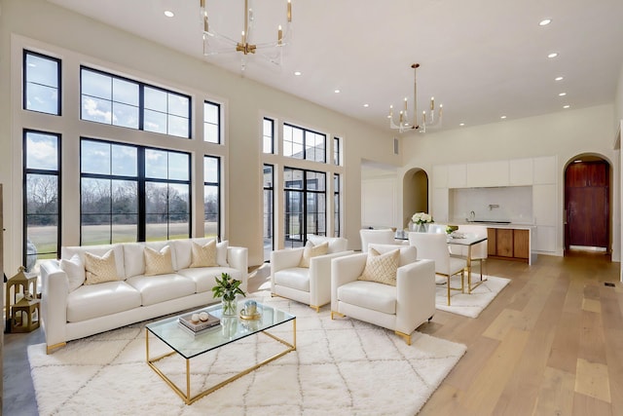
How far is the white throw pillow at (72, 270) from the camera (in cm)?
311.1
